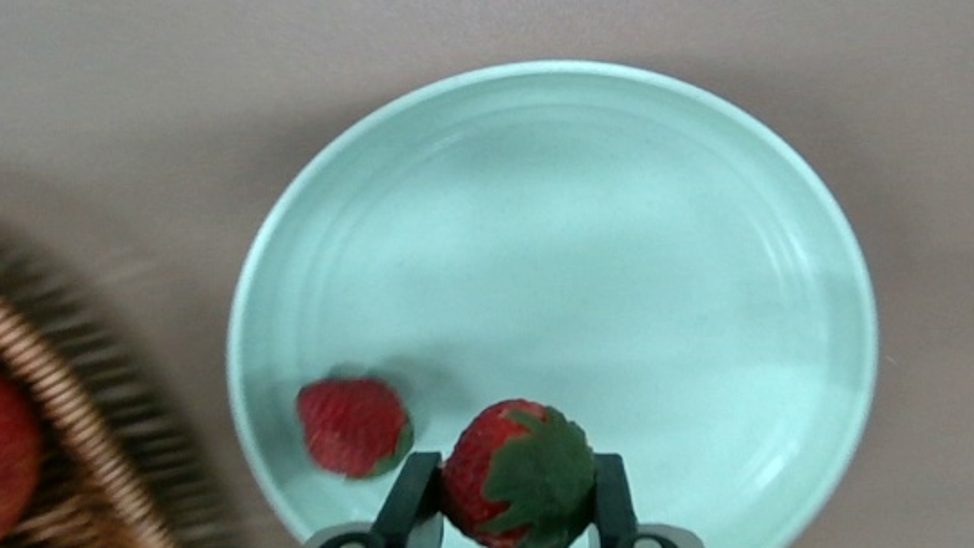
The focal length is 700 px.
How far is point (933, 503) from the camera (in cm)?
26.8
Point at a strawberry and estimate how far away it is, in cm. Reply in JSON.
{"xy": [520, 478], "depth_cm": 14.0}
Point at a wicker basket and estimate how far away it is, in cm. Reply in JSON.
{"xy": [83, 428], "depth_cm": 20.0}
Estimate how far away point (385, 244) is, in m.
0.22
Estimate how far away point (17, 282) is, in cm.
22.2
